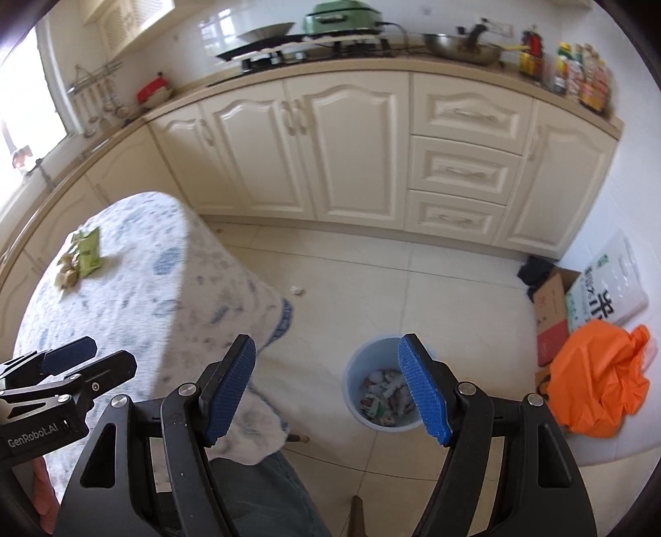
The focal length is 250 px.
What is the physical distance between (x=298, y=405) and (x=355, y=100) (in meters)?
0.994

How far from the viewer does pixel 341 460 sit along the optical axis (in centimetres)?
62.5

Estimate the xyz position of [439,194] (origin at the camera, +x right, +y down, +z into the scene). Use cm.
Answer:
(42.5, -28.2, 84.4)

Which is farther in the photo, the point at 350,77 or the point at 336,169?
the point at 336,169

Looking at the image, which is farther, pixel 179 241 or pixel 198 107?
pixel 198 107

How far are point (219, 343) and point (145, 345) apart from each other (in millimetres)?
108

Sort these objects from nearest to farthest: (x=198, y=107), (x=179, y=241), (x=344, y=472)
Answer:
(x=179, y=241) → (x=344, y=472) → (x=198, y=107)

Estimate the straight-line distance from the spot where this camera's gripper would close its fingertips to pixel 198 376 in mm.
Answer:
154

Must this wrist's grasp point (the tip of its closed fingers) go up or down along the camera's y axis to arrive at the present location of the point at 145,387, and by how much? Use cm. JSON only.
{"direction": "down", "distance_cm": 5.9}

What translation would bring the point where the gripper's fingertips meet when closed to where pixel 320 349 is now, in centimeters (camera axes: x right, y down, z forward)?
(-1.3, 23.9, 74.3)

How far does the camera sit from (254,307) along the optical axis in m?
0.343

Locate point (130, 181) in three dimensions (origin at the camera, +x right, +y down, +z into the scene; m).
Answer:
(-0.921, -0.426, 0.897)

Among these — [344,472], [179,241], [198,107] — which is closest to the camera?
[179,241]

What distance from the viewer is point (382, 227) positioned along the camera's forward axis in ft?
3.541

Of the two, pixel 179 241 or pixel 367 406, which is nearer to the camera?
pixel 179 241

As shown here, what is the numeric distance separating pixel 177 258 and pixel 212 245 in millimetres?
66

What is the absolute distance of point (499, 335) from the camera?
30.69 inches

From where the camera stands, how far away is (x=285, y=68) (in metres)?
0.616

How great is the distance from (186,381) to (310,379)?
0.682m

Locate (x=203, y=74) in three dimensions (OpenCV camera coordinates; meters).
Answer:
(-0.774, -1.262, 1.138)

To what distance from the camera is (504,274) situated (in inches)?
36.64

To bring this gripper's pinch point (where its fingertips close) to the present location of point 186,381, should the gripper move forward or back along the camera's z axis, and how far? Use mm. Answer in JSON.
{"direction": "forward", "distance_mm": 57}

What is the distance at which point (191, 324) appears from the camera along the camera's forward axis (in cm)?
22.1

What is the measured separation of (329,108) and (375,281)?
0.671 m

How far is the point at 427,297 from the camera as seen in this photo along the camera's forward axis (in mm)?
936

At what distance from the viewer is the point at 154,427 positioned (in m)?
0.055

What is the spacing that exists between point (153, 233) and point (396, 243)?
100.5cm
